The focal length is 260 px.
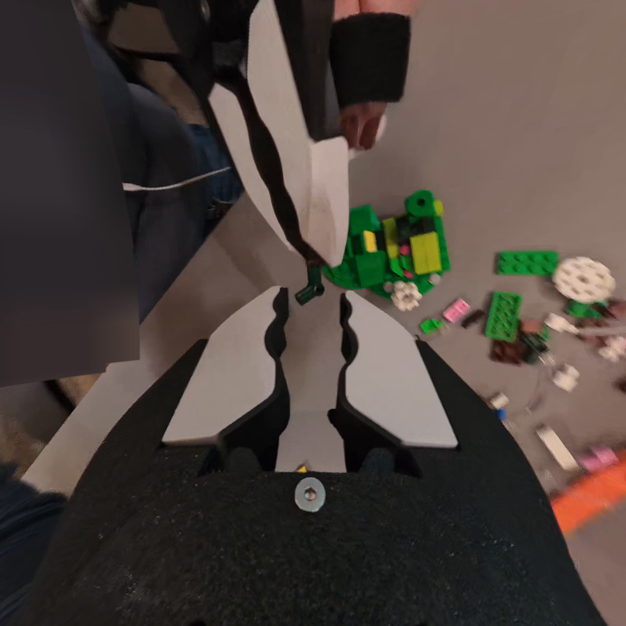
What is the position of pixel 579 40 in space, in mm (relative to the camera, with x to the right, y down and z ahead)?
(173, -177, 170)

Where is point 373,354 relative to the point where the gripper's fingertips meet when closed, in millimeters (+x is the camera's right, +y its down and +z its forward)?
(20, 24, -56)

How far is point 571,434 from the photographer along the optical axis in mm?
168

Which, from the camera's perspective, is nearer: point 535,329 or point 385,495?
point 385,495

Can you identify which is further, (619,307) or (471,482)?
(619,307)

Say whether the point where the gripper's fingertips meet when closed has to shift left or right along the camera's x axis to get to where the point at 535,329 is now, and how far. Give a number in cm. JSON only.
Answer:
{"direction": "right", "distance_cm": 14.2}

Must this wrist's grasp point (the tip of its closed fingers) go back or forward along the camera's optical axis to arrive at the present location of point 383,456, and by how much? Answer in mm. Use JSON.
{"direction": "back", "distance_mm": 85}

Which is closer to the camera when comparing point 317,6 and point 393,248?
point 317,6

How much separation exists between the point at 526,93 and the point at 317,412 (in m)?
0.279

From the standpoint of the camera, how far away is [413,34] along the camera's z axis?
20.6cm

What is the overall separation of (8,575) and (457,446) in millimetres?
251

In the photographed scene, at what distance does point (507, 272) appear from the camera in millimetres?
178

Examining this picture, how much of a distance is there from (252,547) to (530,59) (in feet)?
0.976

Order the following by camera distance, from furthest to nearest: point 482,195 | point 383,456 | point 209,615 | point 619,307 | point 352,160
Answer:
point 352,160 → point 482,195 → point 619,307 → point 383,456 → point 209,615

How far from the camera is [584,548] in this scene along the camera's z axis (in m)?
0.165

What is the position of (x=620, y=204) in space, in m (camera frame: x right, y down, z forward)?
(0.190, -0.067, 0.162)

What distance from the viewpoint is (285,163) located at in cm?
10.5

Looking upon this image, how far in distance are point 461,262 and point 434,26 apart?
0.183 meters

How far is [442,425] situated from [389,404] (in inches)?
0.53

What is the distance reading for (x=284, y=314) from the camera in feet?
0.393

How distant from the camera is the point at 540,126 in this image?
17.7 cm

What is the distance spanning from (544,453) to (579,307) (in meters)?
0.097

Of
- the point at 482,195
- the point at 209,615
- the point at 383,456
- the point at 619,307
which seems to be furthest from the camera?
the point at 482,195

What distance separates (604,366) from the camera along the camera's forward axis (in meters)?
0.163

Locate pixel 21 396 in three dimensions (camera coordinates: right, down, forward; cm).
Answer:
(-42.4, 12.1, 38.3)

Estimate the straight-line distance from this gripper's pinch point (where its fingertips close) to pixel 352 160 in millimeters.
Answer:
145

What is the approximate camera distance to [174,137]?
308 mm
